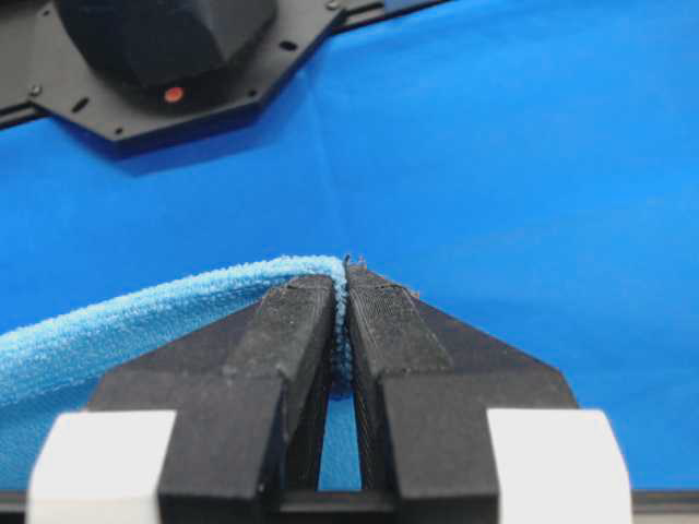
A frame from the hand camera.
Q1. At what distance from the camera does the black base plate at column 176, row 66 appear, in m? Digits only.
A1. 0.335

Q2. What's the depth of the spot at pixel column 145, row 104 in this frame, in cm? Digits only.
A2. 33.6

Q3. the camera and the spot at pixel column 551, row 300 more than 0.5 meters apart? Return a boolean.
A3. false

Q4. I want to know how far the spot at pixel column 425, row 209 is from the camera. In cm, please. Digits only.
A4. 28.3

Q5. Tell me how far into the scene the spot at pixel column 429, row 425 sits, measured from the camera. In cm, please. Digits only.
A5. 8.2

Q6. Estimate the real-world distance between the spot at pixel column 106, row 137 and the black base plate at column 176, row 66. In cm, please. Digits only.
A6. 4.8

